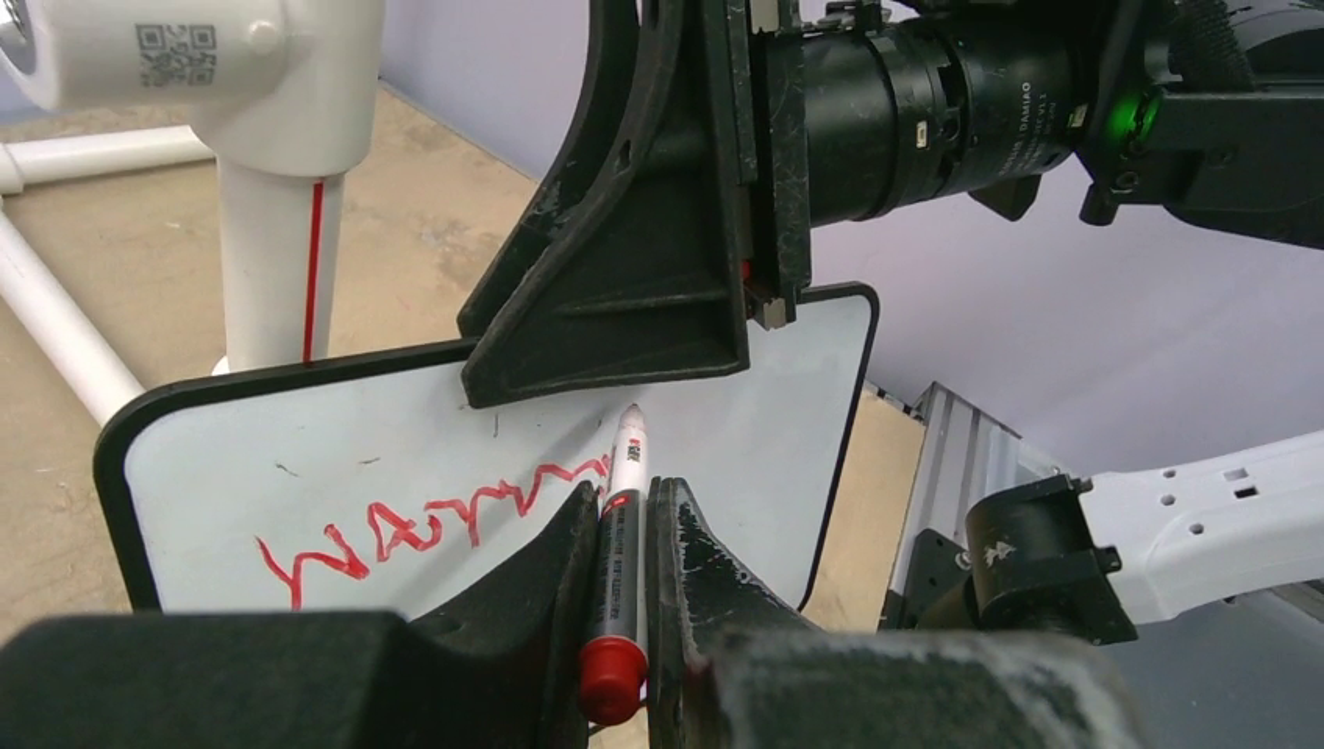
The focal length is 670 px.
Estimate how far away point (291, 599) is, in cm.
19.7
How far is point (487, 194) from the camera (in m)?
0.625
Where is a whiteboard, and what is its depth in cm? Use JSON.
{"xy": [314, 487], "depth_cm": 18.8}
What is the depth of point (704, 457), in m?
0.291
